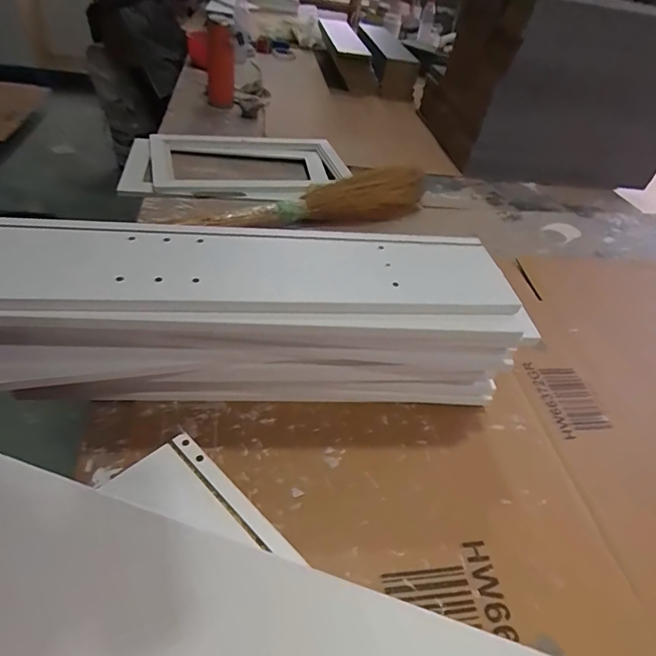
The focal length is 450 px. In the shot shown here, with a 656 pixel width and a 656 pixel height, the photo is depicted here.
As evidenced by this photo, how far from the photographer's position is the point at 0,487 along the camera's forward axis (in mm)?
288

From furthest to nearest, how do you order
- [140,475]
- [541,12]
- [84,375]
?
[541,12], [84,375], [140,475]

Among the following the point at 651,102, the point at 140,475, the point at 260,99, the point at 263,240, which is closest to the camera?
the point at 140,475

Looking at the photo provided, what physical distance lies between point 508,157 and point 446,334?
2.943ft

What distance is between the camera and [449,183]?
112.5 centimetres

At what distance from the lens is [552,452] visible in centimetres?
55.0

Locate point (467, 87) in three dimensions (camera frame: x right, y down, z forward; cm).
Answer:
(36.9, -63.8, 120.6)

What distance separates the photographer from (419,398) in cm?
56.9

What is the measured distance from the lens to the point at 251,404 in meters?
0.54

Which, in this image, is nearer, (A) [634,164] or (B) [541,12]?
(B) [541,12]

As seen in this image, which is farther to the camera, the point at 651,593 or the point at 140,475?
the point at 651,593

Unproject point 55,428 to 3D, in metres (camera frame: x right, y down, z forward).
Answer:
(-0.292, 0.108, 0.487)

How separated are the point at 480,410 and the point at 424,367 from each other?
127 mm

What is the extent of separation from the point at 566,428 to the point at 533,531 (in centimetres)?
15.9

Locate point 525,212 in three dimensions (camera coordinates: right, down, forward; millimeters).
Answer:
(438, -257, 1010)

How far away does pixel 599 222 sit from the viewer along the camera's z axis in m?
1.01

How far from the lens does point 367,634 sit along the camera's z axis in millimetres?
258

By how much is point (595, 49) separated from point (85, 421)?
1198 mm

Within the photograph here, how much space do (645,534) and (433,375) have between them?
274mm

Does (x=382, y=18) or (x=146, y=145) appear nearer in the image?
(x=146, y=145)

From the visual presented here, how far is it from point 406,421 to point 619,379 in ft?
1.13

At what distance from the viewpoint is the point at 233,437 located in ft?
1.65

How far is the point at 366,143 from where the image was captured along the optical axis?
1202 millimetres
